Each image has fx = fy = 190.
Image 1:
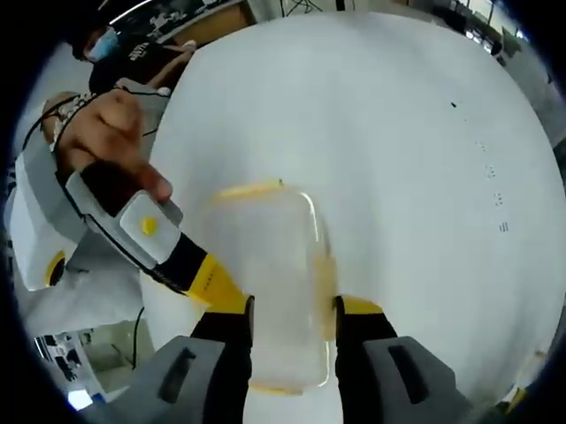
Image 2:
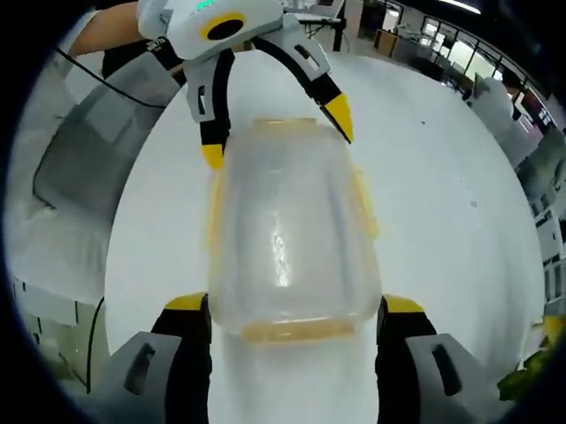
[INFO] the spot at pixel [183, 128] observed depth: 27.3 cm.
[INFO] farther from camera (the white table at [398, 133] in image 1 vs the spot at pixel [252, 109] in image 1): The spot at pixel [252, 109] in image 1.
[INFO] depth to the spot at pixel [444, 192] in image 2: 22.4 cm.
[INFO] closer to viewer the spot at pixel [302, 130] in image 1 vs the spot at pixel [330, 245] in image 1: The spot at pixel [330, 245] in image 1.
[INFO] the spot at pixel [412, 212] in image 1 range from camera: 17.7 cm.
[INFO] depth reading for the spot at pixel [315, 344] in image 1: 17.3 cm.
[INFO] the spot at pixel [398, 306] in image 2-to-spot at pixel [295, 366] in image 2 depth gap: 5.2 cm.
